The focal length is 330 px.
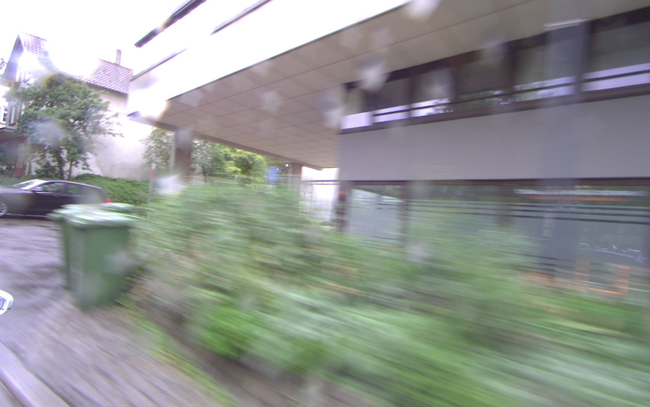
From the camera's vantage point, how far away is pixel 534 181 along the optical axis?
7.14 meters

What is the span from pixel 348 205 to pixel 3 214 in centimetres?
1087

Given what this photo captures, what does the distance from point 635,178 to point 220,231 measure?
7.28 metres

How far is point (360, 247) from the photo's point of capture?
11.6ft

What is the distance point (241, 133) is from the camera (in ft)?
62.2

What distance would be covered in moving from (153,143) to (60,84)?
6.21m

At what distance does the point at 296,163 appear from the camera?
1016 inches

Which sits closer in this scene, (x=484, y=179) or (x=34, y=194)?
(x=484, y=179)

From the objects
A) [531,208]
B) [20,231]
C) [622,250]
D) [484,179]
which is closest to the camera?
[622,250]

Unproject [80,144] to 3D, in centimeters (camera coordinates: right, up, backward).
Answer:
(-1413, 376, -1914)

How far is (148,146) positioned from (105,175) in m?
3.81

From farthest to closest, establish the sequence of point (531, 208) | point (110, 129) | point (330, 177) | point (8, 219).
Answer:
point (330, 177) → point (110, 129) → point (8, 219) → point (531, 208)

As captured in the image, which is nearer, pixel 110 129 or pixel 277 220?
pixel 277 220

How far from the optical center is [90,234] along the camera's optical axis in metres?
3.74

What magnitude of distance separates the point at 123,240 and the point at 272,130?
1421 centimetres

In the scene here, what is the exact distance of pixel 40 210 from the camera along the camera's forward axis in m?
11.3

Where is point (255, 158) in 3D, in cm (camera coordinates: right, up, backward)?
(-651, 475, -3038)

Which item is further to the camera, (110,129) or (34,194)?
(110,129)

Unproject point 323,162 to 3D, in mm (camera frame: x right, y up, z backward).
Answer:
(-211, 3708, -25765)

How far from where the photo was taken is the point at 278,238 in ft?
11.2

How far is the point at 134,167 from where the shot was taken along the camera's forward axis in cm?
2601

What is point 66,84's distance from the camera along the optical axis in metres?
19.7

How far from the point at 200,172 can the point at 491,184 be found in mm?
26829
